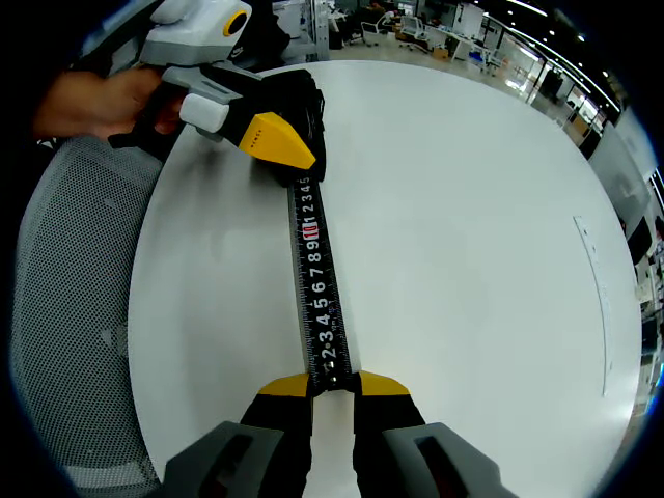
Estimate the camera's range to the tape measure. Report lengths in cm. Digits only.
12.0
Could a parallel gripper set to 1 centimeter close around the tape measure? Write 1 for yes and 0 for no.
0
